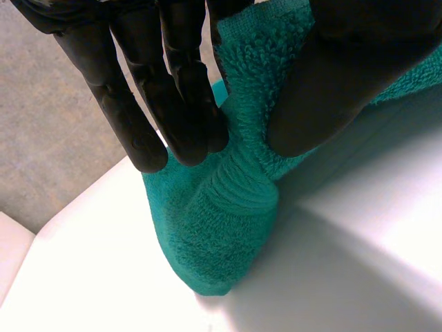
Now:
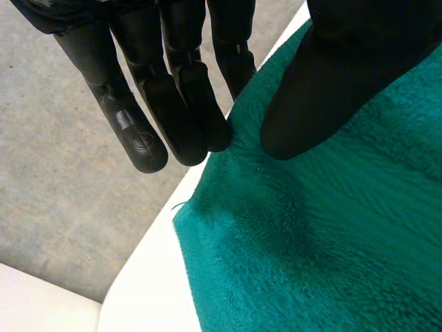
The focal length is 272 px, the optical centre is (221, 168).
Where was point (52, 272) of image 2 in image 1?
out of view
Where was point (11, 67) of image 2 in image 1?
[2, 0]
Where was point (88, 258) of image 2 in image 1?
[33, 192]
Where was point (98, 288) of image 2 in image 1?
[35, 221]
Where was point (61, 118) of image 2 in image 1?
[40, 62]
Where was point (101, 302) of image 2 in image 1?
[35, 233]
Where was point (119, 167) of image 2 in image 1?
[83, 120]
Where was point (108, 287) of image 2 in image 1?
[45, 222]
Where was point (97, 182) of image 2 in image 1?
[60, 128]
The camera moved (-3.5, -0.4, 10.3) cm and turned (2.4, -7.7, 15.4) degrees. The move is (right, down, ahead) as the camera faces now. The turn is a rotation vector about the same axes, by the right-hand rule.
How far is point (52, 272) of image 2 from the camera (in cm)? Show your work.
Same point in image 1: out of view, so can't triangulate
Depth ≈ 54.8 cm
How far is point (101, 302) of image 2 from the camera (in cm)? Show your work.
Same point in image 1: (35, 233)
Lens distortion: small
Corrected for the turn = (35, 233) rotated by (-2.4, 7.7, -15.4) degrees = (105, 280)
Disparity in y = 280 − 302 = -22 px
Pixels from centre = 280 − 168 = 112 px
Depth = (focal length × move down − pixels from centre × move ahead) ÷ disparity = (272 × (-0.4) − 112 × 10.3) ÷ (-22) = (-108.8 − 1153.6) ÷ (-22) = -1262.4 ÷ (-22) = 57.4 cm
